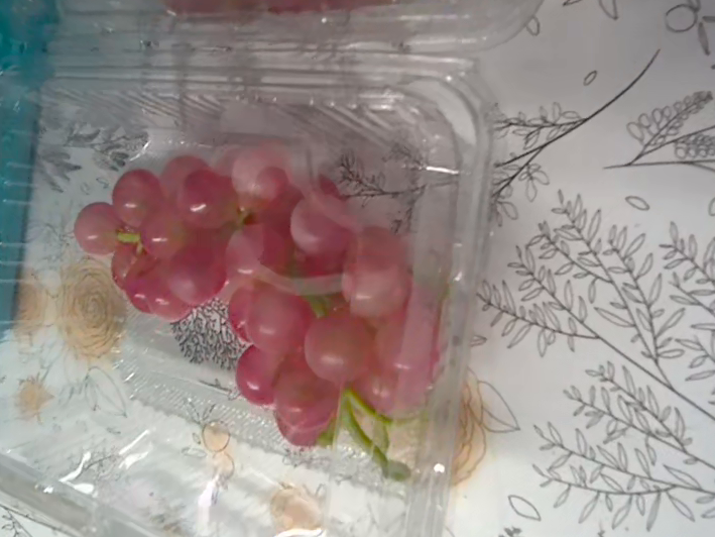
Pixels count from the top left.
Need to know how much deeper pixel (216, 465) is than pixel (189, 243). Use meters. around 0.04 m
Need to know how much deeper pixel (115, 510) is than pixel (283, 276). Use meters. around 0.08 m
Need to know how much deeper pixel (93, 386) is than pixel (595, 478). Use meters. around 0.08 m
